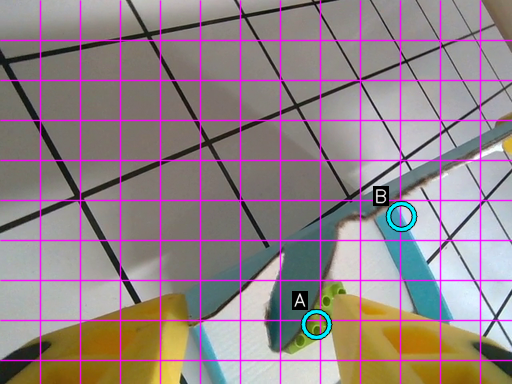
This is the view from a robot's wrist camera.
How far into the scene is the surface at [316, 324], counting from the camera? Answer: 23.4 cm
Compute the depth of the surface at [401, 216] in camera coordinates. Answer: 28.4 cm
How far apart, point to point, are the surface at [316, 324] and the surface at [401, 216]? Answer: 12.6 cm
